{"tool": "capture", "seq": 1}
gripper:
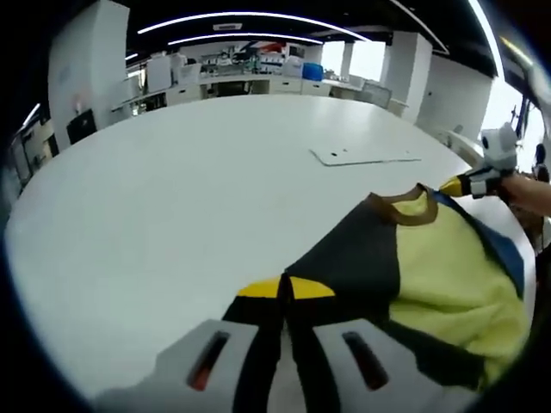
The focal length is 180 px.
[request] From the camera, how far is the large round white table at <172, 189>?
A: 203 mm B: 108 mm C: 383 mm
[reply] A: 203 mm
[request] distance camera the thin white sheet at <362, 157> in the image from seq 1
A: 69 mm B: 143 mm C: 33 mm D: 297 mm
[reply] D: 297 mm
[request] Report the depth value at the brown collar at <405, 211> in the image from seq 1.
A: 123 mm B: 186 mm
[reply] B: 186 mm
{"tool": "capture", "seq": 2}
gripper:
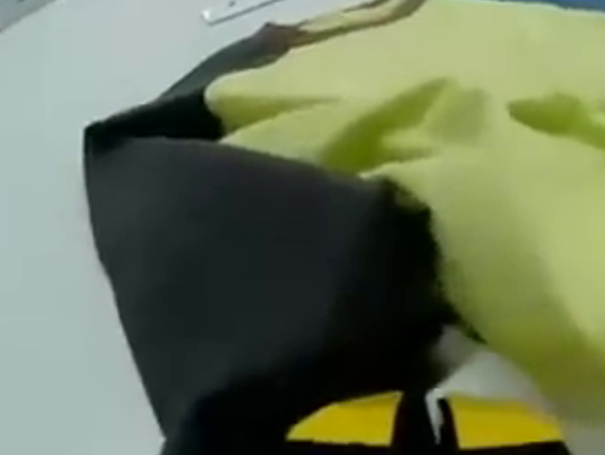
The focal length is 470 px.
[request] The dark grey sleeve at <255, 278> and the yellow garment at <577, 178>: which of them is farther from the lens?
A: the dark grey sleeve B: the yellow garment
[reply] A: the dark grey sleeve
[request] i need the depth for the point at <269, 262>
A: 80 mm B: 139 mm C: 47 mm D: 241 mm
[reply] B: 139 mm
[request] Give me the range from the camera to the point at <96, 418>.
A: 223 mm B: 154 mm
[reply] B: 154 mm
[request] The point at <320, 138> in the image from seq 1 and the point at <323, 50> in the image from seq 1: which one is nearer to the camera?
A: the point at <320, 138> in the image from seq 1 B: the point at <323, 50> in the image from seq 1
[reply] A: the point at <320, 138> in the image from seq 1
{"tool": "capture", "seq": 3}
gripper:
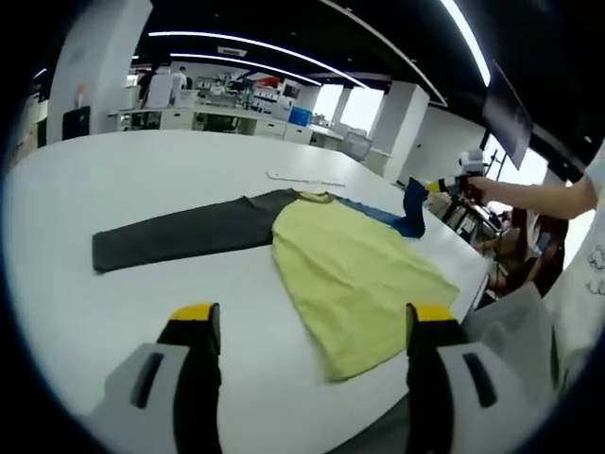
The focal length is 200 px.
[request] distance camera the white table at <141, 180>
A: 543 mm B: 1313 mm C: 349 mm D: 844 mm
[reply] C: 349 mm
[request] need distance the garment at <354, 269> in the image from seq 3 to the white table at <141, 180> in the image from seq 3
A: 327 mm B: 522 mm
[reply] B: 522 mm
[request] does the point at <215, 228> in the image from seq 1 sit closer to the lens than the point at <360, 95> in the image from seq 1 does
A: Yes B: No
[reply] A: Yes
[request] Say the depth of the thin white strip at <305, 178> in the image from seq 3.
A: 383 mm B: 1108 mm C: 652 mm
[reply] C: 652 mm
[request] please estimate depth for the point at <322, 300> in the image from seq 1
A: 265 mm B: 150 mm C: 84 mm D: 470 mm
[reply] C: 84 mm
